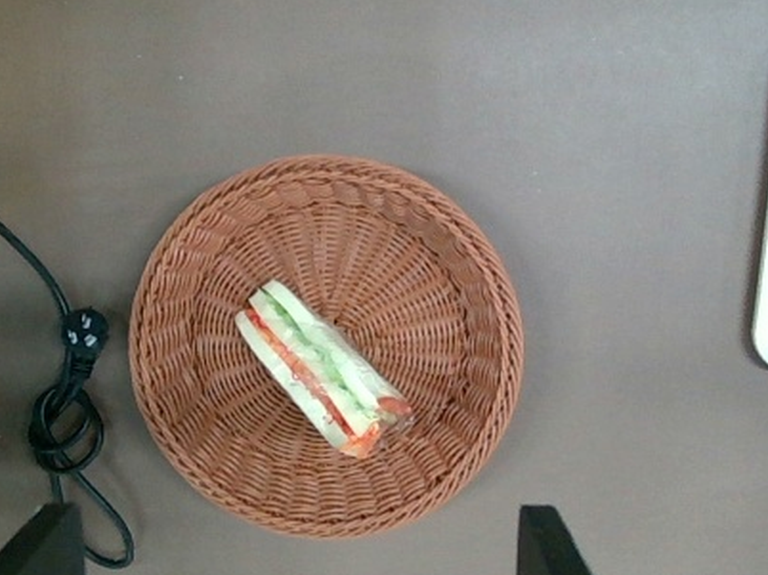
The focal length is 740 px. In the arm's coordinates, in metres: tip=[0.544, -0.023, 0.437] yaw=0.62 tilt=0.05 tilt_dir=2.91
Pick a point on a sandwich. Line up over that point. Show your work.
Sandwich: pixel (320, 369)
Where the gripper would land: (360, 273)
Error right in the image: about -0.027 m
Error up in the image: about -0.057 m
Image right, in the arm's axes = (cos(yaw), sin(yaw)) = (cos(0.62), sin(0.62)) = (0.814, 0.581)
Image up, in the arm's axes = (-sin(yaw), cos(yaw)) = (-0.581, 0.814)
Move = error right * image right + error up * image up = -0.027 * (0.814, 0.581) + (-0.057) * (-0.581, 0.814) = (0.011, -0.062) m
Goal = tip + move = (0.544, -0.023) + (0.011, -0.062) = (0.555, -0.085) m
Distance to move = sqrt(0.011^2 + (-0.062)^2) = 0.063 m
Lined up before the move (within 0.02 m)? 0.063 >= 0.02, so no
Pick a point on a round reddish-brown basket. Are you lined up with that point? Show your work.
Round reddish-brown basket: pixel (205, 421)
Where the gripper would land: (360, 273)
Error right in the image: about -0.125 m
Error up in the image: about -0.117 m
Image right, in the arm's axes = (cos(yaw), sin(yaw)) = (cos(0.62), sin(0.62)) = (0.814, 0.581)
Image up, in the arm's axes = (-sin(yaw), cos(yaw)) = (-0.581, 0.814)
Move = error right * image right + error up * image up = -0.125 * (0.814, 0.581) + (-0.117) * (-0.581, 0.814) = (-0.034, -0.168) m
Goal = tip + move = (0.544, -0.023) + (-0.034, -0.168) = (0.510, -0.191) m
Distance to move = sqrt((-0.034)^2 + (-0.168)^2) = 0.171 m
Lined up (within 0.02 m)? 0.171 >= 0.02, so no
